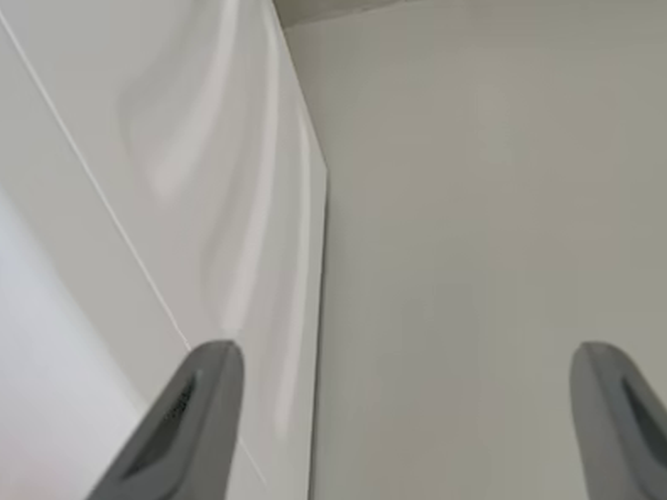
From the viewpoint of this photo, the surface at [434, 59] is 38in away.
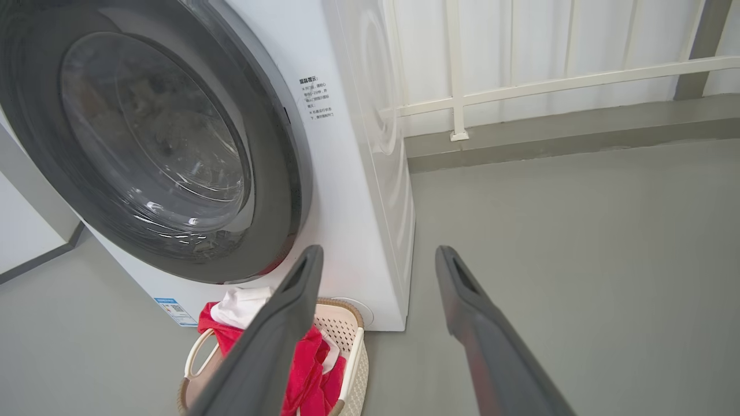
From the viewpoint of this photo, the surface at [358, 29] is 16in away.
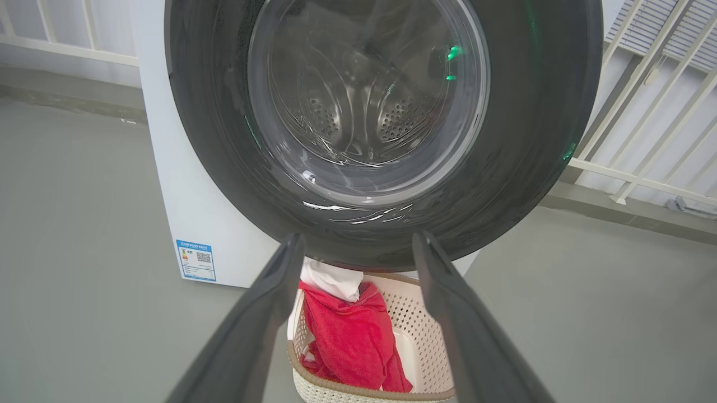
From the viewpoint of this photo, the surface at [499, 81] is 14in away.
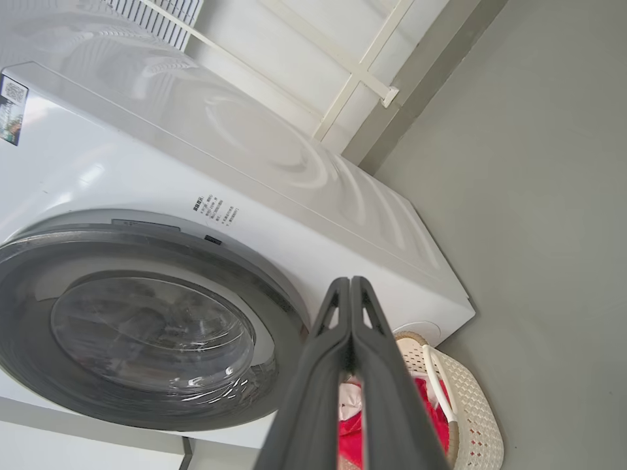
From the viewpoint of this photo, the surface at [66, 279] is 17in away.
